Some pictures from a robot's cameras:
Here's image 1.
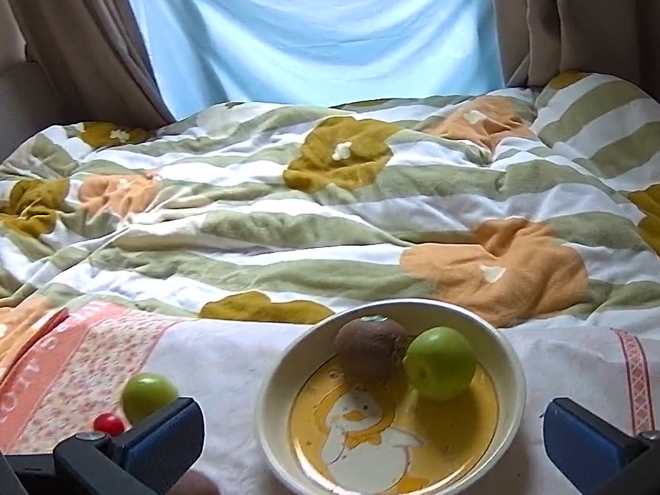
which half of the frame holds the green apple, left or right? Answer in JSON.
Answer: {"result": "right"}
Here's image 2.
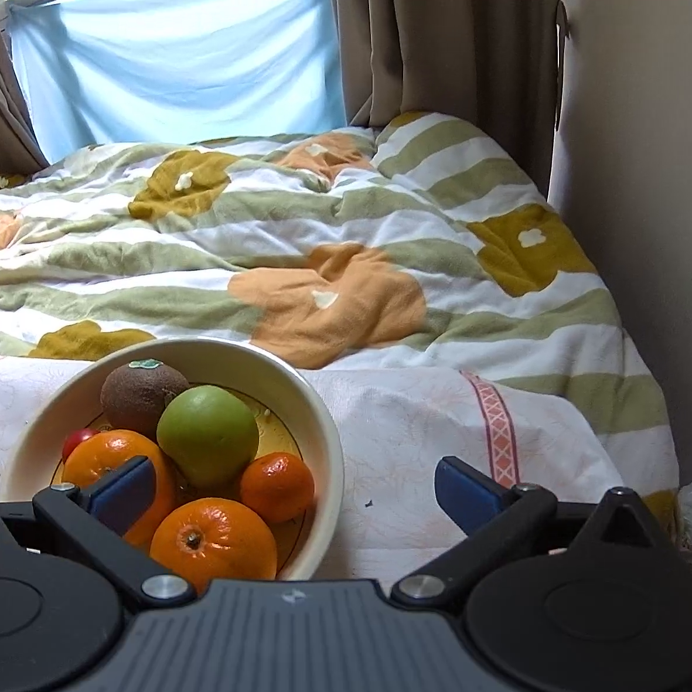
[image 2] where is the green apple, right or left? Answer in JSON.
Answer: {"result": "left"}
